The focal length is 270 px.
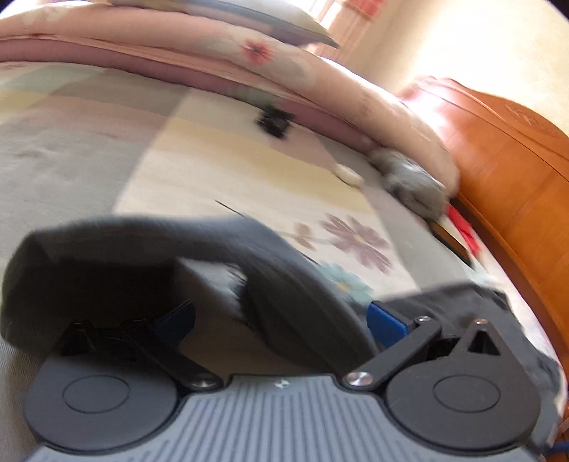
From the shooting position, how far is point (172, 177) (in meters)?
0.24

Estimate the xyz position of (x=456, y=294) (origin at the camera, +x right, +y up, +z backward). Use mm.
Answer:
(260, -81, -328)

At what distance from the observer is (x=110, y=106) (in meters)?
0.30

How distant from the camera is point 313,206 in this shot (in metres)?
0.34

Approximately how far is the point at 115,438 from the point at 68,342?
2.03 inches

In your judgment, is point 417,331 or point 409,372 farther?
point 417,331

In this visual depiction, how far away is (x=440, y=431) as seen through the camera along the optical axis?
0.124 ft

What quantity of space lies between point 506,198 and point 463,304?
32.18 inches

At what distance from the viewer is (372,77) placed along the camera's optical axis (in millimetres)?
1921

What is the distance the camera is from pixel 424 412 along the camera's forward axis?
0.04m

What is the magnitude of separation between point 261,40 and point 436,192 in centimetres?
54.8

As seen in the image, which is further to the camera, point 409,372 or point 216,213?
point 216,213

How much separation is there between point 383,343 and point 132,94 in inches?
20.43

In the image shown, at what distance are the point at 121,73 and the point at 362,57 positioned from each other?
227.2cm

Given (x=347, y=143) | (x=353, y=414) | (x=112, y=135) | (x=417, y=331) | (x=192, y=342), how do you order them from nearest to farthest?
(x=353, y=414)
(x=417, y=331)
(x=192, y=342)
(x=112, y=135)
(x=347, y=143)

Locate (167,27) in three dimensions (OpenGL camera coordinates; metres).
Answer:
(-0.265, 0.490, -0.421)

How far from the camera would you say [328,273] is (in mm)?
251

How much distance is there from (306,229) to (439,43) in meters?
2.04

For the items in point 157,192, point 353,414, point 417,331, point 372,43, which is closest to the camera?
point 353,414

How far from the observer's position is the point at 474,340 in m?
0.07

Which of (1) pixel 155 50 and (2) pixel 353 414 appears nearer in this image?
(2) pixel 353 414

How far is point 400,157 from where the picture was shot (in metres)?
0.63

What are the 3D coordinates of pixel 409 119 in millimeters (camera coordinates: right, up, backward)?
(429, 407, -757)
